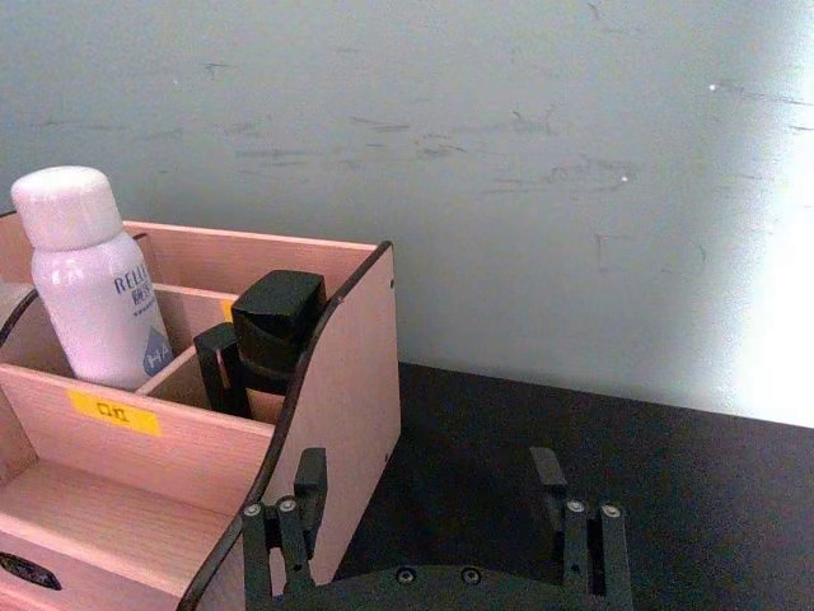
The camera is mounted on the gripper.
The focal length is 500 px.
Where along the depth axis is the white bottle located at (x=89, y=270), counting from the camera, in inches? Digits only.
8.3
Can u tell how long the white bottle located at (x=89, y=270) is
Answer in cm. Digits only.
10.2
